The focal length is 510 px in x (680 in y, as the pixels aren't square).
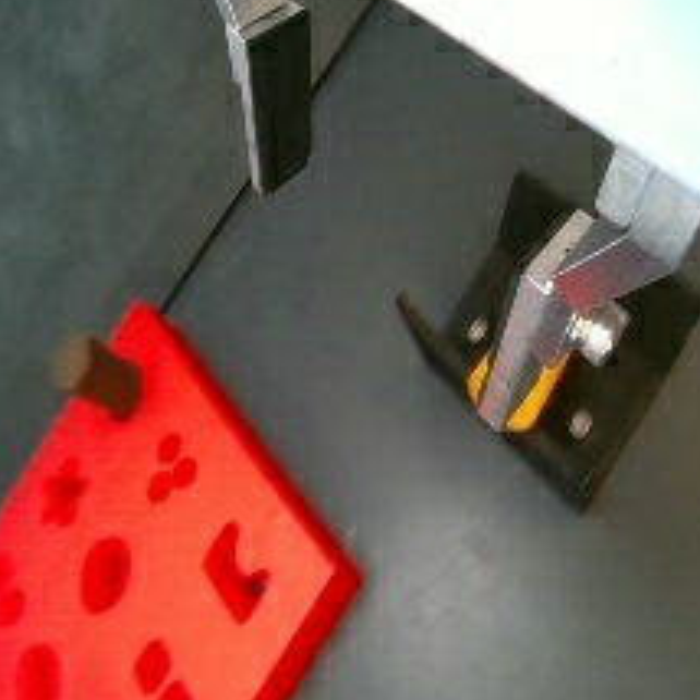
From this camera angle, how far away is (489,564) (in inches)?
11.81

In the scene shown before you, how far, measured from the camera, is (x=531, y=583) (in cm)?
28.9

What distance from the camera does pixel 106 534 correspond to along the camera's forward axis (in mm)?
344

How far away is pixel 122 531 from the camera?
340 millimetres

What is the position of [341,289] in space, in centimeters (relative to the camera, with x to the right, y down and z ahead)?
(-0.6, -3.4, 39.0)

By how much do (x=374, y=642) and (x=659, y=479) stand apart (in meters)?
0.18

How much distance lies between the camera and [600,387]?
0.30 meters

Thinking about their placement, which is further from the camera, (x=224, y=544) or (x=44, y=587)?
(x=44, y=587)

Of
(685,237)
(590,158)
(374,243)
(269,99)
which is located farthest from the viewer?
(374,243)

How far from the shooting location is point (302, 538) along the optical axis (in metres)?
0.29

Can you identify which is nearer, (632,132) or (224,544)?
(632,132)

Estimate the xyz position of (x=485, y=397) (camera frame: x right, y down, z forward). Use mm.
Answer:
(35, 9, 133)

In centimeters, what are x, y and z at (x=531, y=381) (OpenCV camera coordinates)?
(4.4, 0.6, 12.4)

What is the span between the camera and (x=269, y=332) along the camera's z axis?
40.3 cm

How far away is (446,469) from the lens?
12.77 inches

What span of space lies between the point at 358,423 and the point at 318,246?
0.384 ft

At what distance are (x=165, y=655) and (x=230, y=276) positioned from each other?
0.738 feet

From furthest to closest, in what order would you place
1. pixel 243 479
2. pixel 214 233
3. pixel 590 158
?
pixel 214 233
pixel 590 158
pixel 243 479

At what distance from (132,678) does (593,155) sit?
15.39 inches

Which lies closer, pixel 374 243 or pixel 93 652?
pixel 93 652

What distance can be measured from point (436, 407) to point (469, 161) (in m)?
0.14

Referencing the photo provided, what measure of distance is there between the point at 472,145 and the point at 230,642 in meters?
0.30

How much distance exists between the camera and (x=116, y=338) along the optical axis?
1.290 ft
